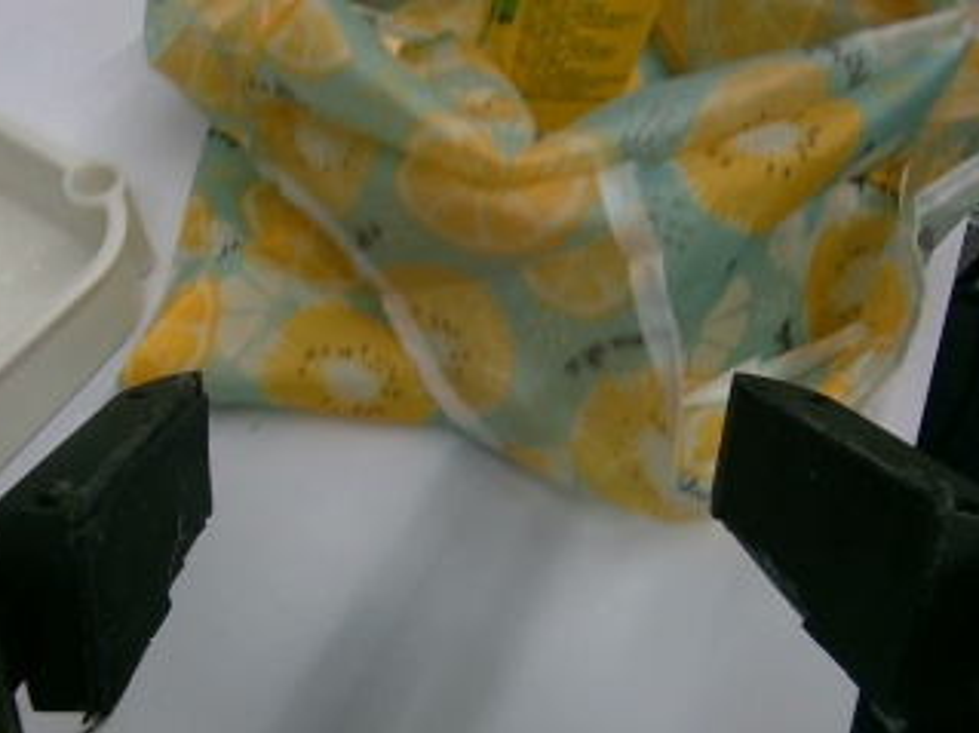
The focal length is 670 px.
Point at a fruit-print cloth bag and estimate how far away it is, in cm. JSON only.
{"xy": [455, 268], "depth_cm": 16.1}
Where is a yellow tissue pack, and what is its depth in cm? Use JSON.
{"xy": [566, 47], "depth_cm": 19.4}
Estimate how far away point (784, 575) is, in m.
0.08
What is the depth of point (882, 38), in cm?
16.1
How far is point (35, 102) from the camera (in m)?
0.24
